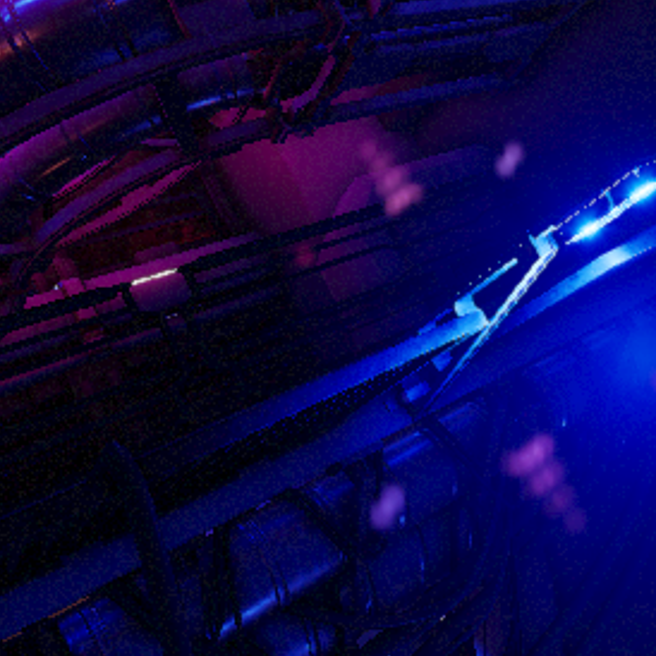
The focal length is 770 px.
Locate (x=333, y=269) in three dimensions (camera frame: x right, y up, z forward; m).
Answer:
(0.20, 0.99, 13.00)

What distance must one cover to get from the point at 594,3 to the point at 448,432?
25.3 ft

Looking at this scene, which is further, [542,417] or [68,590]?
[542,417]

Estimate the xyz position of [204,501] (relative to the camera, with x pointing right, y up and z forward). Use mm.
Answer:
(-797, -1202, 5585)

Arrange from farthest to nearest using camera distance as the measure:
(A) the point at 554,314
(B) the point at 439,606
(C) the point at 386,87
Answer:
(C) the point at 386,87 > (B) the point at 439,606 > (A) the point at 554,314

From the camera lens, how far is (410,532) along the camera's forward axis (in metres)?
8.23

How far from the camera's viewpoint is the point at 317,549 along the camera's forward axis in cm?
682

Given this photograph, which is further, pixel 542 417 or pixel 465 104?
pixel 465 104

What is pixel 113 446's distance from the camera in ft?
10.6

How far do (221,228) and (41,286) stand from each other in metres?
4.70

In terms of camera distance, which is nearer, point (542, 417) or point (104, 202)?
point (542, 417)

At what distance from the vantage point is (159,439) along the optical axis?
18.9 ft

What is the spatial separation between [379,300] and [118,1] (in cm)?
583

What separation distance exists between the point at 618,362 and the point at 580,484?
2.01m

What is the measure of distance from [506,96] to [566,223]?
10.3 metres

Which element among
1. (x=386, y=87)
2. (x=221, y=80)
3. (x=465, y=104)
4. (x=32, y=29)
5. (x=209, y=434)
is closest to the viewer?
(x=209, y=434)

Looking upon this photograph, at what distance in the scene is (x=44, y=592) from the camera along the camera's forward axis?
5.10 meters

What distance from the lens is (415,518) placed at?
7.40 m

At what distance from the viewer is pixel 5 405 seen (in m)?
17.9

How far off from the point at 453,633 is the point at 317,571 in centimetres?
213

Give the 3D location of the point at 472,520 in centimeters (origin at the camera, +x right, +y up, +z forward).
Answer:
(170, -219, 861)

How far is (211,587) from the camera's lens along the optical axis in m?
6.44

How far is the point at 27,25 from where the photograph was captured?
8382 millimetres
